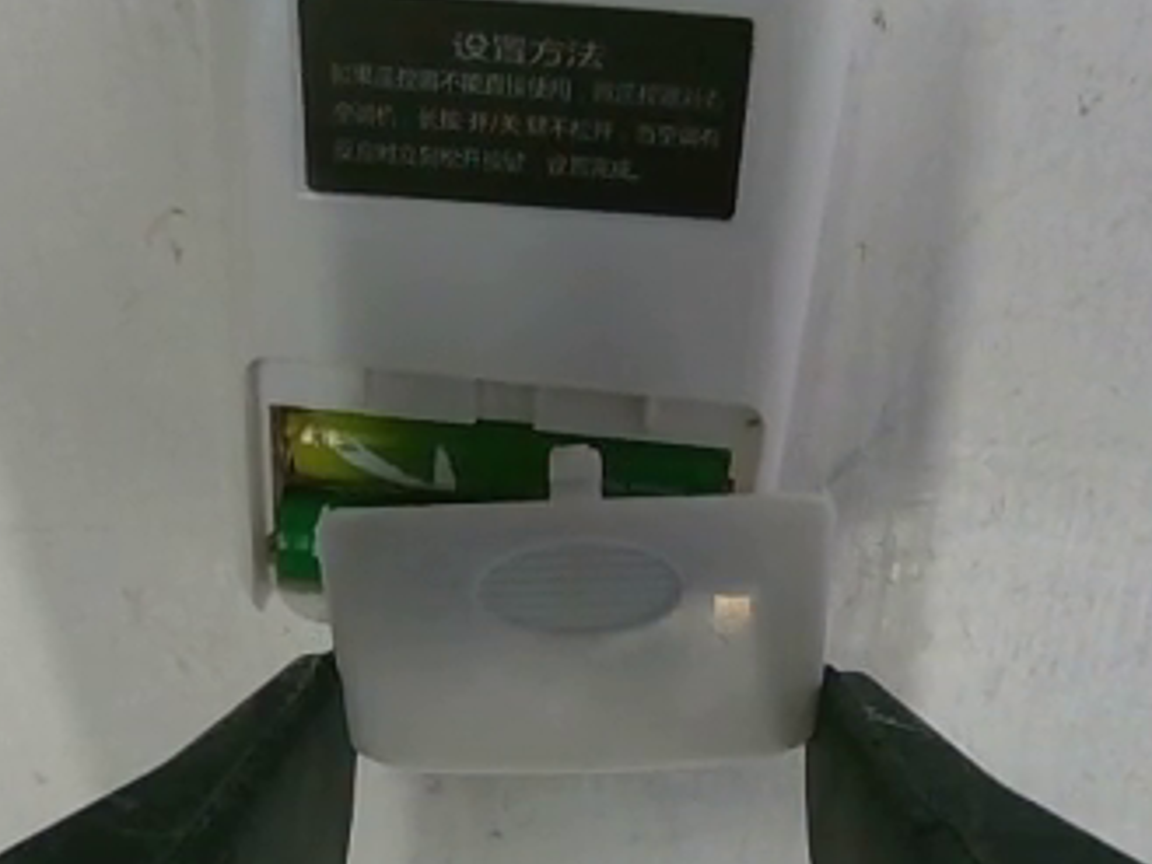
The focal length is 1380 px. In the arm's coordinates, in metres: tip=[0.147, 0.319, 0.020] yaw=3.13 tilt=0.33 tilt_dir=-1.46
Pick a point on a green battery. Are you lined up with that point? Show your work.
Green battery: pixel (376, 456)
Spot straight below the gripper: (582, 689)
Offset right in the picture ~ -0.019 m
Offset up in the picture ~ 0.029 m
Picture right, in the arm's axes = (cos(yaw), sin(yaw)) = (cos(3.13), sin(3.13)) = (-1.000, 0.012)
Picture up, in the arm's axes = (-sin(yaw), cos(yaw)) = (-0.012, -1.000)
Move = offset right * picture right + offset up * picture up = -0.019 * (-1.000, 0.012) + 0.029 * (-0.012, -1.000) = (0.019, -0.029) m
Goal = tip + move = (0.147, 0.319) + (0.019, -0.029) = (0.166, 0.290) m
Length of the move = sqrt(0.019**2 + (-0.029)**2) = 0.035 m
Lined up (within 0.02 m)? 0.035 >= 0.02, so no
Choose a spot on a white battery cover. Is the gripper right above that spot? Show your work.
White battery cover: pixel (583, 610)
Spot straight below the gripper: (582, 689)
Offset right in the picture ~ 0.001 m
Offset up in the picture ~ 0.016 m
Picture right, in the arm's axes = (cos(yaw), sin(yaw)) = (cos(3.13), sin(3.13)) = (-1.000, 0.012)
Picture up, in the arm's axes = (-sin(yaw), cos(yaw)) = (-0.012, -1.000)
Move = offset right * picture right + offset up * picture up = 0.001 * (-1.000, 0.012) + 0.016 * (-0.012, -1.000) = (-0.001, -0.016) m
Goal = tip + move = (0.147, 0.319) + (-0.001, -0.016) = (0.146, 0.303) m
Length of the move = sqrt((-0.001)**2 + (-0.016)**2) = 0.016 m
Lined up (within 0.02 m)? 0.016 < 0.02, so yes
